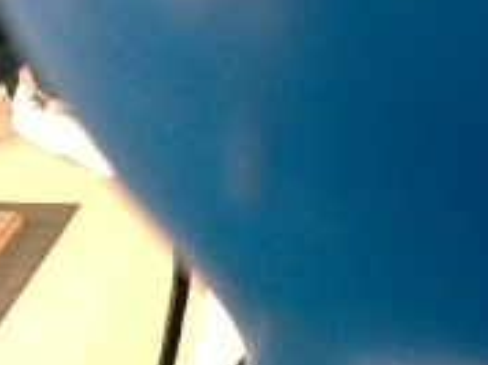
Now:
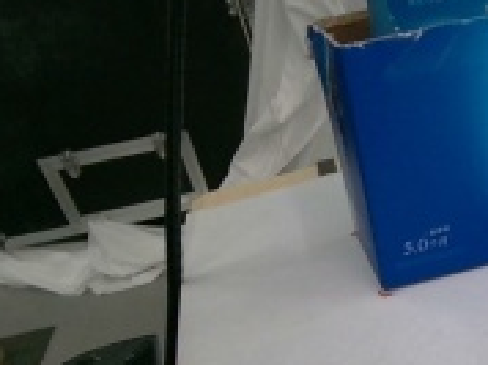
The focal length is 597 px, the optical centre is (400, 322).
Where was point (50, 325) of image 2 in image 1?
[76, 202]
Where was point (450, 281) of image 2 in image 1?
out of view
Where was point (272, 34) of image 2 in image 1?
out of view
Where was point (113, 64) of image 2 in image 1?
out of view
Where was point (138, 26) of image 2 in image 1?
out of view
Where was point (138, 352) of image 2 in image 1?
on the gripper
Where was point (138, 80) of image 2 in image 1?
out of view
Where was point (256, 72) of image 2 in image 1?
out of view
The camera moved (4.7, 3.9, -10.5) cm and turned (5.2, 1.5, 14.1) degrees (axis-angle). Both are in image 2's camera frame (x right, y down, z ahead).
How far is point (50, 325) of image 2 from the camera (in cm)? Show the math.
Match in image 1: (76, 202)
Lens distortion: small
Corrected for the turn = (76, 202) rotated by (-5.2, -1.5, -14.1) degrees = (45, 340)
Shift in y = 340 - 325 = 15 px
Pixels from centre = 340 - 322 = 18 px
Depth = (focal length × move down - pixels from centre × move ahead) / shift = (597 × 3.9 - 18 × (-10.5)) / 15 = (2328.3 - (-189)) / 15 = 2517.3 / 15 = 167.8 cm
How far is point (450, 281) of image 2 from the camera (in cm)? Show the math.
Match in image 1: out of view, so can't triangulate
Estimated depth ≈ 42.0 cm
